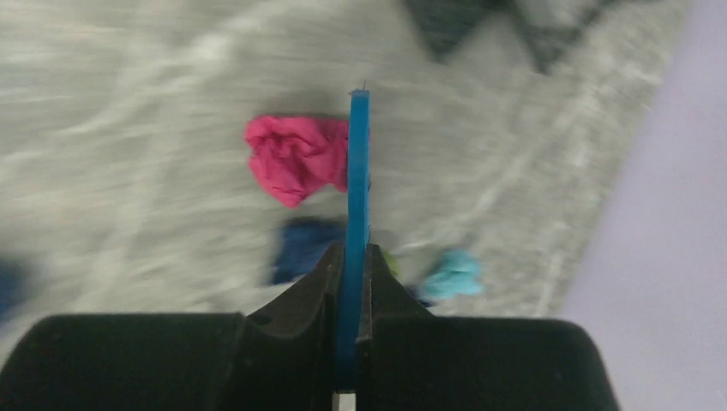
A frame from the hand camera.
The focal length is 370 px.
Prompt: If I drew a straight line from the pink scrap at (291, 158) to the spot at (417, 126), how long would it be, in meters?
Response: 0.092 meters

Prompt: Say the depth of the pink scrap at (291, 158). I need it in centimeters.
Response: 20.9 centimeters

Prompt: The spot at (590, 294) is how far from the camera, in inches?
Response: 16.5 inches

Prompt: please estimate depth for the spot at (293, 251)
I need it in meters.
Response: 0.236 meters

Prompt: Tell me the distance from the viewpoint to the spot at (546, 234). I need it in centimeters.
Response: 35.2 centimeters

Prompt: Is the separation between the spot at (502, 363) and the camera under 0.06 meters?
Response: Yes

